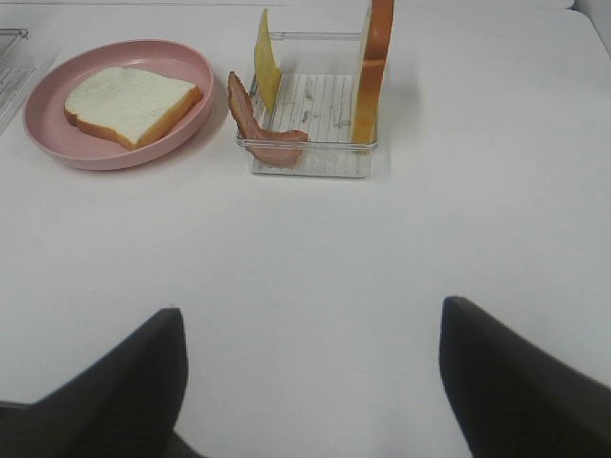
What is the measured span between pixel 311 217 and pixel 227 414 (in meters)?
0.18

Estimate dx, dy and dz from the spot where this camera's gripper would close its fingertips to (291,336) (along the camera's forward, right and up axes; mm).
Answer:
(248, -11, -65)

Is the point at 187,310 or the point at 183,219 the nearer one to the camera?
the point at 187,310

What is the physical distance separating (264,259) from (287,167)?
10.6cm

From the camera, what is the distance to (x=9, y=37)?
2.046 feet

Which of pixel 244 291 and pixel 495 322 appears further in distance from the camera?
pixel 244 291

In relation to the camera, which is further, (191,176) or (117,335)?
(191,176)

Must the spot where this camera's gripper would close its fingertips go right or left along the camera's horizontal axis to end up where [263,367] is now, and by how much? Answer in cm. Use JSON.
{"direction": "left", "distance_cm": 3.2}

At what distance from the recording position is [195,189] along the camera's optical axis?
0.47 metres

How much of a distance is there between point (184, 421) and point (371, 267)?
185mm

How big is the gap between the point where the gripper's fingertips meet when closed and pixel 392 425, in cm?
24.1

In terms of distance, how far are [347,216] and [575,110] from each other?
0.29 meters

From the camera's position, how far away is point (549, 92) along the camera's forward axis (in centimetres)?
54.1

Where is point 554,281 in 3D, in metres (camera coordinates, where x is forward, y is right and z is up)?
(0.388, 0.201, -0.057)

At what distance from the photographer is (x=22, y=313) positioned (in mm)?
394

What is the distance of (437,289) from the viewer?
15.30 inches

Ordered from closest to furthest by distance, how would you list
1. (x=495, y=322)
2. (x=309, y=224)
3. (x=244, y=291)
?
(x=495, y=322), (x=244, y=291), (x=309, y=224)

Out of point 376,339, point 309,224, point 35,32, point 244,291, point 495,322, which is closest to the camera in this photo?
point 495,322

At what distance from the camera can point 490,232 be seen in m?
0.42

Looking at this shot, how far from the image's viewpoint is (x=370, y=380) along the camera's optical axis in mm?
345

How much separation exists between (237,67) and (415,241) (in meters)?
0.33

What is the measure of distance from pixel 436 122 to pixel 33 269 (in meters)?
0.42

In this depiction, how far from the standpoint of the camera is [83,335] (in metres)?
0.38

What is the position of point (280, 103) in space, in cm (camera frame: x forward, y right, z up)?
(55.1, -2.9, 12.5)

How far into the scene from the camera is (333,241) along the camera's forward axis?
1.390 feet

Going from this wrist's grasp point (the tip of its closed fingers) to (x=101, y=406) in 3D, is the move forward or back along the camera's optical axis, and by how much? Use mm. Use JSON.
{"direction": "back", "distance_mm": 45}

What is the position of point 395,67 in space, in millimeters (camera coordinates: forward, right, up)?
(585, 110, 176)
